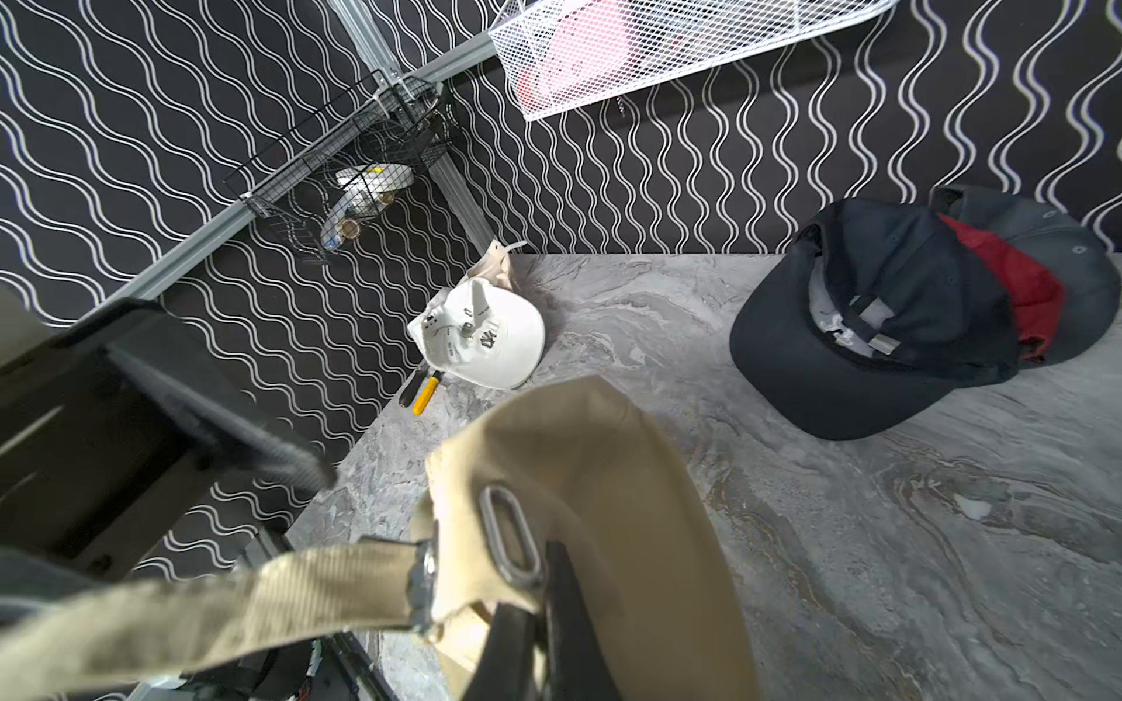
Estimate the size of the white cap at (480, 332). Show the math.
True span ≈ 23.8 cm
Edge pixels: (426, 309), (539, 359)
Apparent span = sqrt((539 - 426)^2 + (359 - 309)^2) = 124 px
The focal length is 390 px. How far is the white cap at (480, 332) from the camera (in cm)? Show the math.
Distance = focal length * true span / apparent span = 390 * 23.8 / 124 = 74.9 cm
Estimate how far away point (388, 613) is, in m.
0.100
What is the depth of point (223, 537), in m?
0.667
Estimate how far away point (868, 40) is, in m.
0.415
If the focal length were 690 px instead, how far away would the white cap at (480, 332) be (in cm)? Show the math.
Distance = focal length * true span / apparent span = 690 * 23.8 / 124 = 132.4 cm
